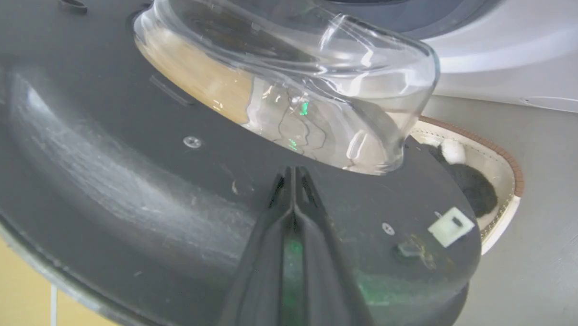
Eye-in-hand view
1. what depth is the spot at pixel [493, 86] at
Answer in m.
0.358
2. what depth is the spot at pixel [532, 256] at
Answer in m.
0.427
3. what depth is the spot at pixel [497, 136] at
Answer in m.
0.475
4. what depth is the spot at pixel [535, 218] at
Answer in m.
0.427
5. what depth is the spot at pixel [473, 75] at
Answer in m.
0.333
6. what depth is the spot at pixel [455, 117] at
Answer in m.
0.536
